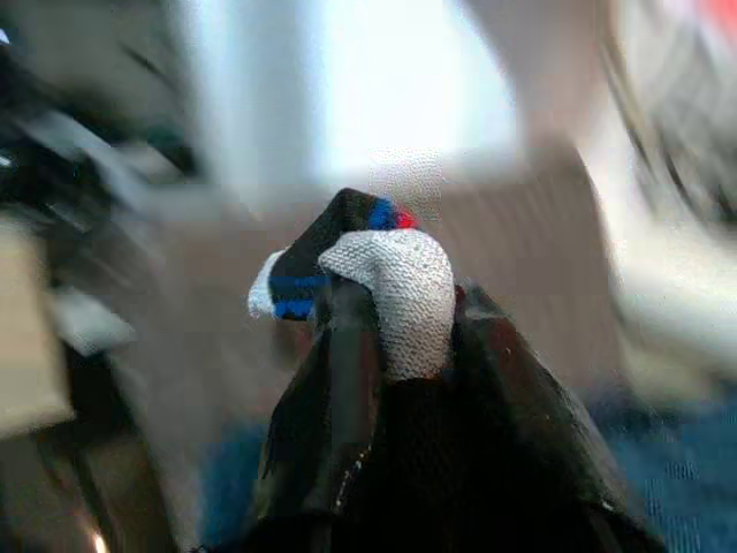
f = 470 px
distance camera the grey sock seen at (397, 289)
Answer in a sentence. The distance from the camera to the grey sock seen at (397, 289) comes out to 7.9cm.
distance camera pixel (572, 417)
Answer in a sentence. The distance from the camera to pixel (572, 417) comes out to 6.2cm.
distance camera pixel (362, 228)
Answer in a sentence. The distance from the camera to pixel (362, 228) comes out to 9.7cm.
